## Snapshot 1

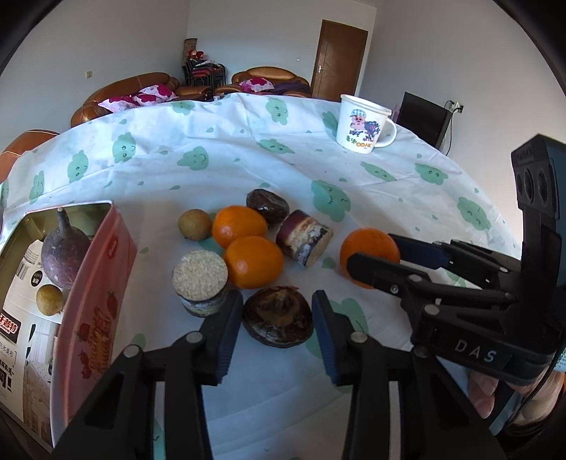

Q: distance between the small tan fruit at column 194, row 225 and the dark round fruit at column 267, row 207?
6.0 centimeters
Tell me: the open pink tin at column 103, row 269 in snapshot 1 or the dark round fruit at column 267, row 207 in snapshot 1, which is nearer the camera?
The open pink tin
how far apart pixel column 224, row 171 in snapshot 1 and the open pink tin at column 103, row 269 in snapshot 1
18.3 centimeters
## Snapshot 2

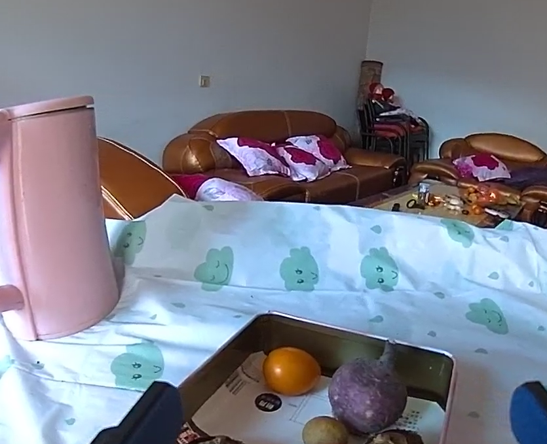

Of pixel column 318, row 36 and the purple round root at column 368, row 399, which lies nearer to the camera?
The purple round root at column 368, row 399
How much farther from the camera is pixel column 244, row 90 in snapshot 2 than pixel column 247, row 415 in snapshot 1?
320.0 centimeters
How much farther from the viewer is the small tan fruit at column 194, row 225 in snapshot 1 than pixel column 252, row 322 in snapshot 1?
4.9 centimeters
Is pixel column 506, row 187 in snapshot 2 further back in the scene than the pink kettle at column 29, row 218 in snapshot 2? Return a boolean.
True
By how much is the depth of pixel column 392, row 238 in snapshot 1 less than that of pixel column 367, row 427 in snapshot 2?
5.9 centimeters
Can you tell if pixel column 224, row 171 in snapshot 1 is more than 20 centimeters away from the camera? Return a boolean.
True
